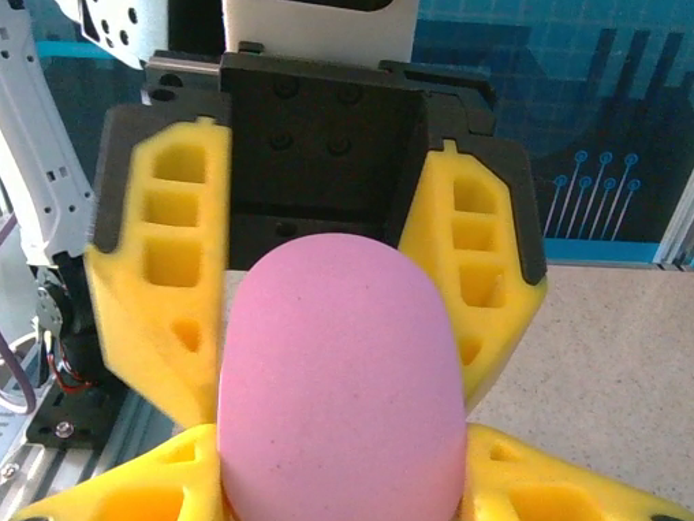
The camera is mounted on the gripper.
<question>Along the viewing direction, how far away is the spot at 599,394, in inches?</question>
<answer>around 22.1 inches</answer>
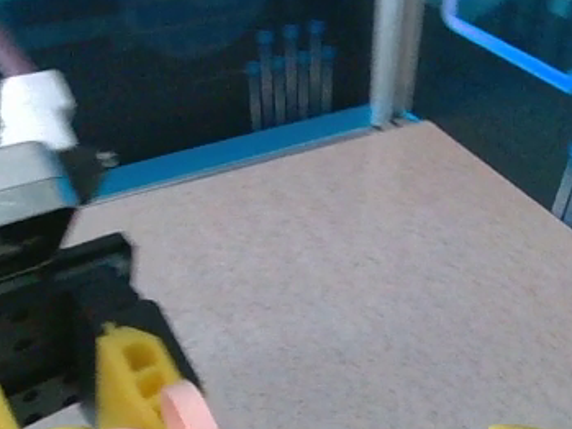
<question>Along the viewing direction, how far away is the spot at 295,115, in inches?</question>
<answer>around 36.5 inches</answer>
